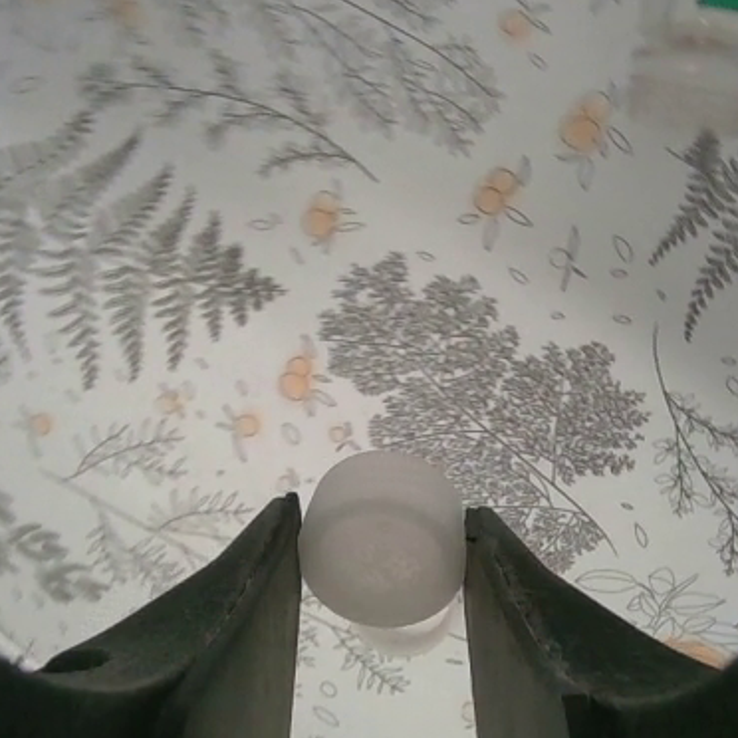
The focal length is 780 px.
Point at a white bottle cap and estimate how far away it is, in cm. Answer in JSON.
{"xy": [381, 554], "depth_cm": 13.7}
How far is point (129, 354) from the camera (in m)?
0.303
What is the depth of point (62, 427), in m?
0.313
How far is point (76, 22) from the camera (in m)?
0.292
